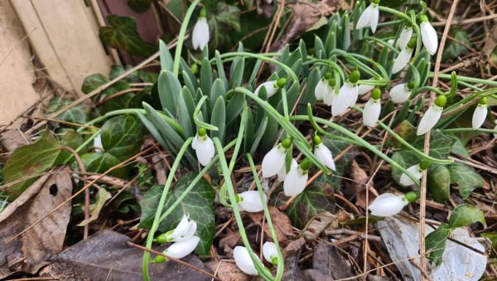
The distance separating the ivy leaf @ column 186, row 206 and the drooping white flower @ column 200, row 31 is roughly 4.6 in.
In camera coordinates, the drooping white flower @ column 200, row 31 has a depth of 15.3 in.
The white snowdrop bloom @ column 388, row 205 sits 12.7 in from the camera.
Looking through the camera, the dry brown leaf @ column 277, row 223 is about 13.6 in away.
